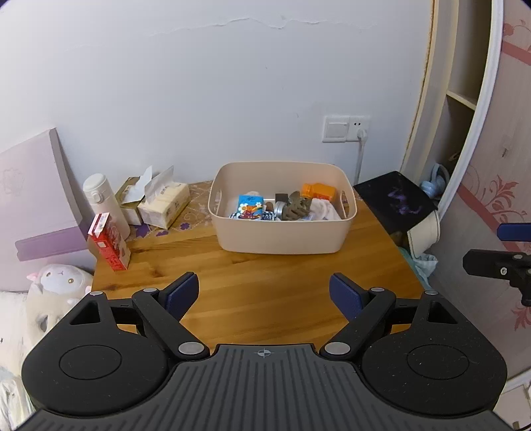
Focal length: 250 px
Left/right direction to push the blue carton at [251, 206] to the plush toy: left.
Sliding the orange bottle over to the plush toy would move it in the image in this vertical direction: down.
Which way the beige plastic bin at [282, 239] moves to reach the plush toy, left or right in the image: left.
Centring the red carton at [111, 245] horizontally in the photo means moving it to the right.
